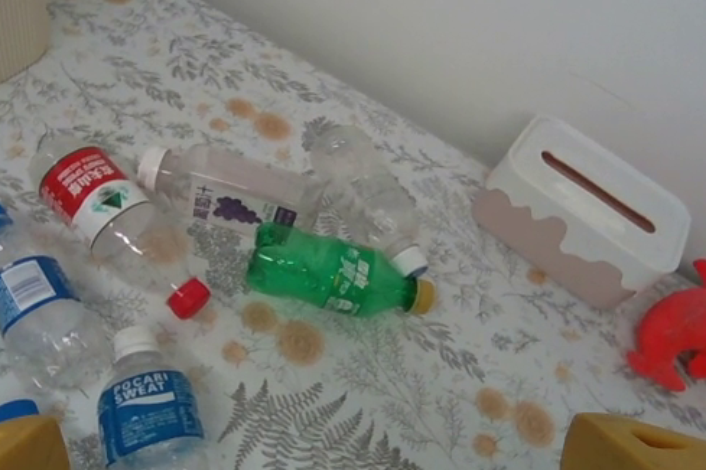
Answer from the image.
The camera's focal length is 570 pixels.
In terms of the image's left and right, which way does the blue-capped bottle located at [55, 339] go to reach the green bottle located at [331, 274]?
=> right
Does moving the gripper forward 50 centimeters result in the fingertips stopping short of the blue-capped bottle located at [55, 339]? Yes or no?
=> no
